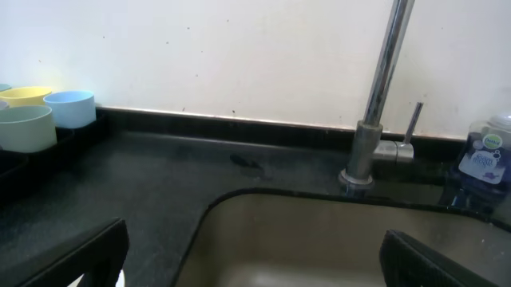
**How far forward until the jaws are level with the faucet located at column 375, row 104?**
0.284 m

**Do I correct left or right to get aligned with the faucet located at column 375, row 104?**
right

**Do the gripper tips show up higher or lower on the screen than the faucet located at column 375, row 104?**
lower

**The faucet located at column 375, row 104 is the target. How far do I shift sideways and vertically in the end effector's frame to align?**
0.164 m right; 0.045 m down

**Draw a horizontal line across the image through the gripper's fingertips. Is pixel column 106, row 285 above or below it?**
below

